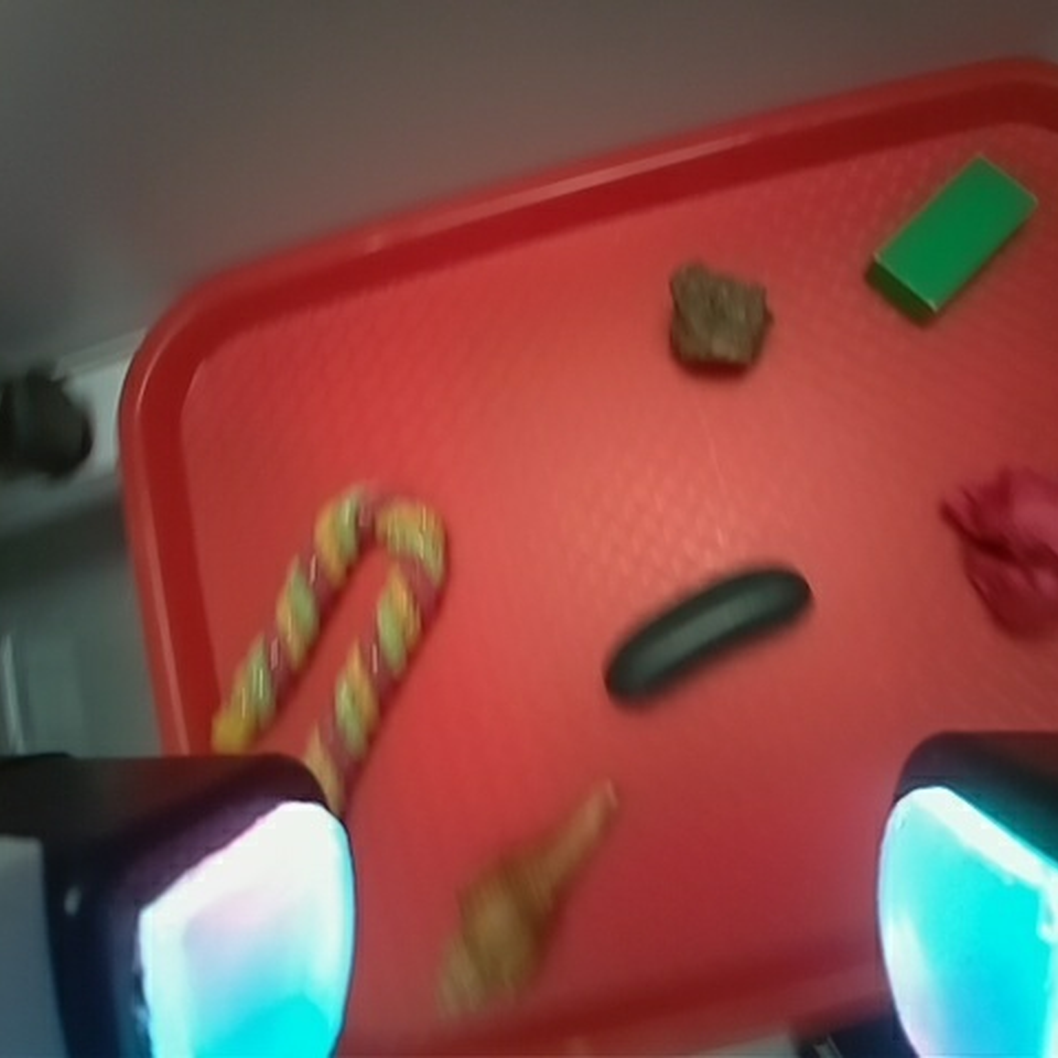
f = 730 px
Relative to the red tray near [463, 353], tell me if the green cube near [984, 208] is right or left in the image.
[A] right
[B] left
A
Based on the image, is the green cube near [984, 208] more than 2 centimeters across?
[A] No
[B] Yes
B
